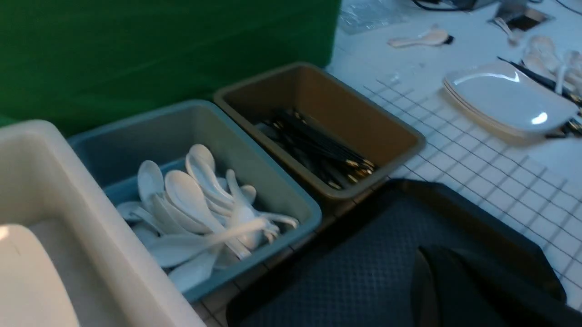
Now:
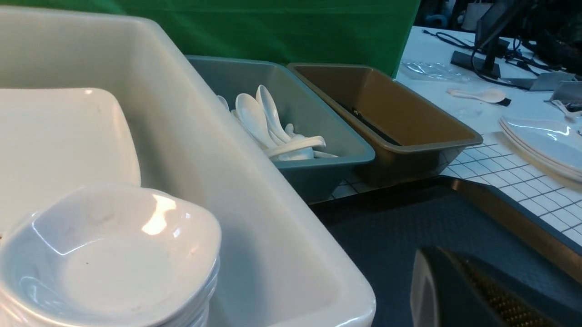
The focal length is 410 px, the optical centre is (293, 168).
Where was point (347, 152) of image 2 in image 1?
[294, 208]
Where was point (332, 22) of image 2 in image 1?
[251, 35]
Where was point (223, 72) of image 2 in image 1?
[146, 131]
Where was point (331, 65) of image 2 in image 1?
[261, 78]
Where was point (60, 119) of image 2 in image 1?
out of view
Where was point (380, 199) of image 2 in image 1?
[336, 236]
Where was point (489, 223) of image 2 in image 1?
[441, 229]
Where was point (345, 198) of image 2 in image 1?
[301, 248]
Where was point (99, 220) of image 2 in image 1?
out of view
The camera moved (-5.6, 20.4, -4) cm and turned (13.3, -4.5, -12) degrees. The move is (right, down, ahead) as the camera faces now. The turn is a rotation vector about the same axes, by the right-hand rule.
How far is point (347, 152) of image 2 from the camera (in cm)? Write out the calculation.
In image 1: (294, 208)
Lens distortion: small
Without the rotation = (294, 208) rotated by (-13.3, 4.5, 12) degrees = (308, 310)
Parallax in y = 310 − 152 = 158 px
Pixels from centre = 310 − 168 = 142 px
Depth = (focal length × move down − pixels from centre × move ahead) ÷ parallax = (410 × 20.4 − 142 × (-4)) ÷ 158 = (8364 − (-568)) ÷ 158 = 8932 ÷ 158 = 56.5 cm
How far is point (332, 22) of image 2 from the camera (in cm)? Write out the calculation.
In image 1: (251, 35)
Lens distortion: small
Without the rotation = (251, 35) rotated by (-13.3, 4.5, 12) degrees = (302, 132)
Parallax in y = 132 − 22 = 110 px
Pixels from centre = 132 − 168 = -36 px
Depth = (focal length × move down − pixels from centre × move ahead) ÷ parallax = (410 × 20.4 − (-36) × (-4)) ÷ 110 = (8364 − 144) ÷ 110 = 8220 ÷ 110 = 74.7 cm
